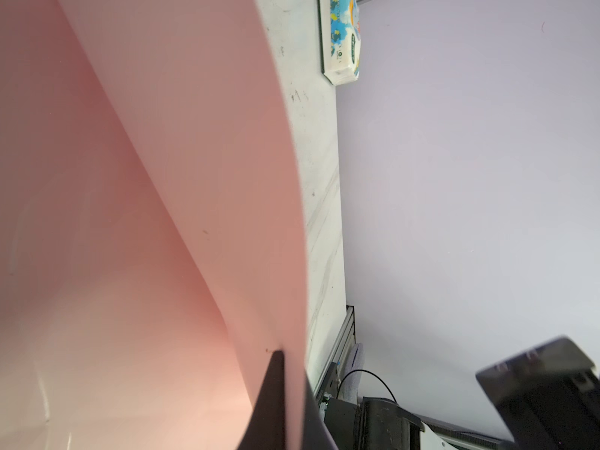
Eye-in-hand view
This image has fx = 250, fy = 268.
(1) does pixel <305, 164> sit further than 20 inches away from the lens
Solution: no
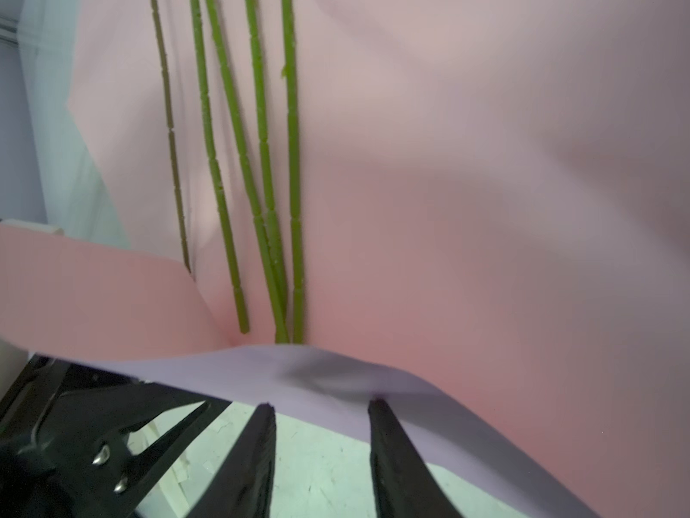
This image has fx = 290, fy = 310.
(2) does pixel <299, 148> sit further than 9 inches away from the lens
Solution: no
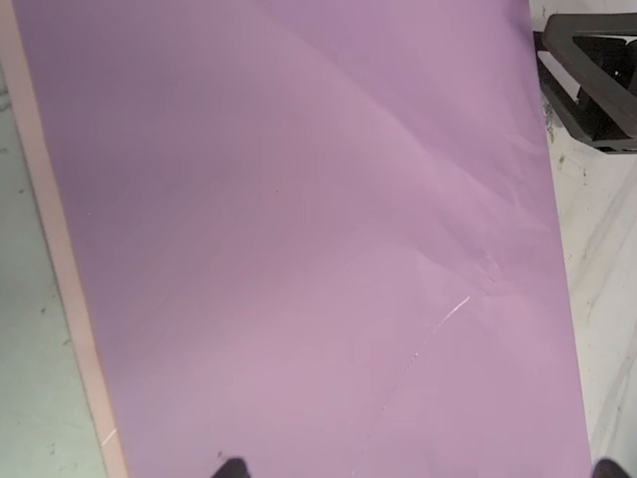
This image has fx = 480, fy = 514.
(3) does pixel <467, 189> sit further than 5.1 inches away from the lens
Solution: yes
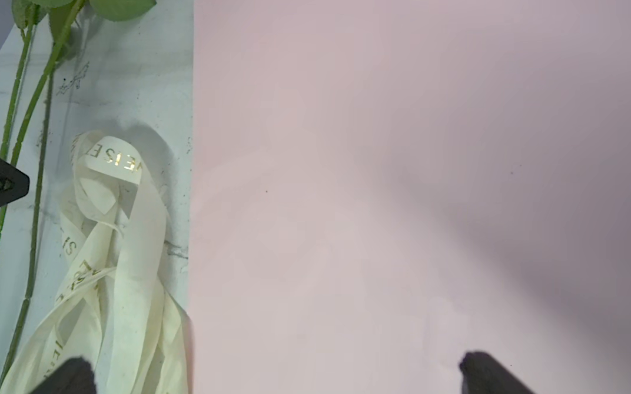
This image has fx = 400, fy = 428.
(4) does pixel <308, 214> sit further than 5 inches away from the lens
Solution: yes
